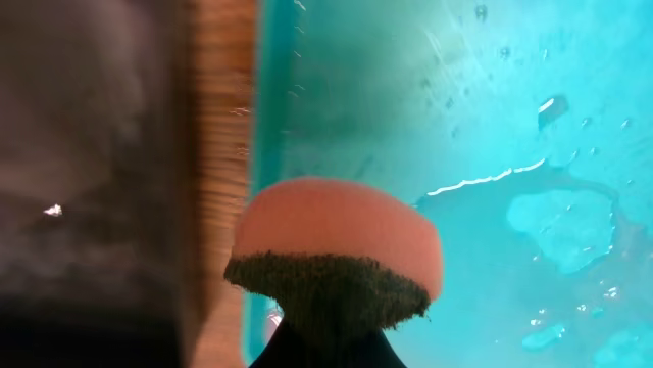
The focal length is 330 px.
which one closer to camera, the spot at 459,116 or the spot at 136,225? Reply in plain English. It's the spot at 459,116.
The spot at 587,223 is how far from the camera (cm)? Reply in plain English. Approximately 18.4 centimetres.
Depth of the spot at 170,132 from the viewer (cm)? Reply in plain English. Around 18.4 centimetres.
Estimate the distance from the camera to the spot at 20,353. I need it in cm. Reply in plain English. About 23.2 centimetres from the camera.
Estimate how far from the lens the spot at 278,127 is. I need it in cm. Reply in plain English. Its depth is about 17.5 centimetres.
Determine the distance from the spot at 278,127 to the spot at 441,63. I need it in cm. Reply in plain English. Somewhere around 8.7 centimetres.
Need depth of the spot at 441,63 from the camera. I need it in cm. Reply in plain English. Estimated at 15.9 centimetres.
